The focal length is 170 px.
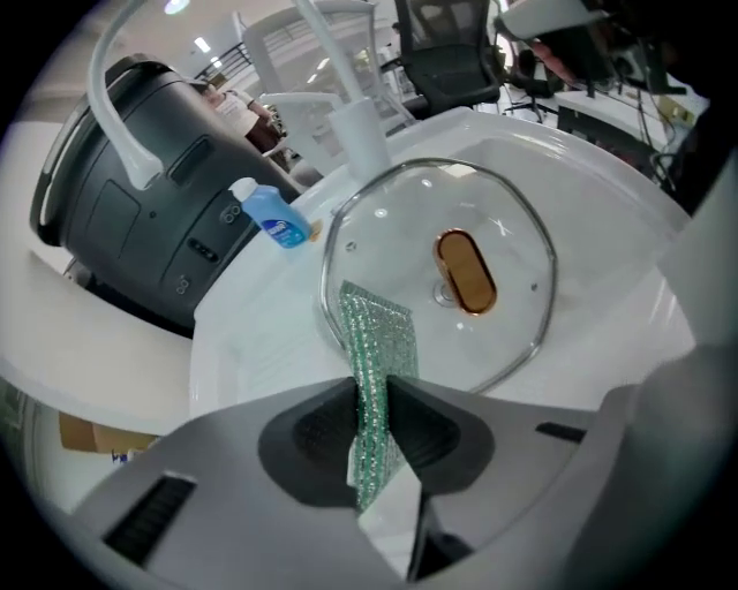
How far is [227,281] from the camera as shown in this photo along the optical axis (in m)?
0.270

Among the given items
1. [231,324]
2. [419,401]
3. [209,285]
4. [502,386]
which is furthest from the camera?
[209,285]

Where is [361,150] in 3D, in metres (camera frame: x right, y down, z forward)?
(-0.008, -0.168, 0.168)

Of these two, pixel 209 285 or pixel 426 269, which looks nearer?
pixel 426 269

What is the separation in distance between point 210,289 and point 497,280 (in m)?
0.529

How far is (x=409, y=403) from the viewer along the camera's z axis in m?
0.082

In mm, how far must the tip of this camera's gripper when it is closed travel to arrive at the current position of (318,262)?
162

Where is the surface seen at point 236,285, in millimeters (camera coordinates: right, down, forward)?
(-228, -18, 261)

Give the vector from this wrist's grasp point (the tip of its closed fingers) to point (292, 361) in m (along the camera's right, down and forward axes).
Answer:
(-0.095, 0.021, 0.073)

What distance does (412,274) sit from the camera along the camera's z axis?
0.957ft

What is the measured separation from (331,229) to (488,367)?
287mm

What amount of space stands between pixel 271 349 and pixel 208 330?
188 millimetres

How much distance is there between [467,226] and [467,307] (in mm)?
213

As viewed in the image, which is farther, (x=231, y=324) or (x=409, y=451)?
(x=231, y=324)

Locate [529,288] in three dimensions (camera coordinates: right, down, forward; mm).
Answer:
(249, -11, 214)

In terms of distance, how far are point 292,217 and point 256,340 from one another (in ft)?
0.560

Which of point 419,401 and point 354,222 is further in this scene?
point 354,222

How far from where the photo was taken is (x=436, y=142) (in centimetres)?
22.0

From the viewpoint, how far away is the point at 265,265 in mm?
249

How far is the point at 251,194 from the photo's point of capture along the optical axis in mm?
161

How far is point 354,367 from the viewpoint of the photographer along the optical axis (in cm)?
10.1

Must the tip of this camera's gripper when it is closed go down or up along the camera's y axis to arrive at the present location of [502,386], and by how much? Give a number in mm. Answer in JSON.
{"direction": "down", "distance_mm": 75}

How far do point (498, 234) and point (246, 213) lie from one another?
55.6 cm

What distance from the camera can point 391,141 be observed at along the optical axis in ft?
0.750

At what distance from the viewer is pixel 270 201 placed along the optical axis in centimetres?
17.6

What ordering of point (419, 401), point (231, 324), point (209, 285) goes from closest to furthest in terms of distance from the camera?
1. point (419, 401)
2. point (231, 324)
3. point (209, 285)

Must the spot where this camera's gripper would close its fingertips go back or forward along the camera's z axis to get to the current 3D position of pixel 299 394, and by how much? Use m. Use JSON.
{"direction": "back", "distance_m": 0.030}
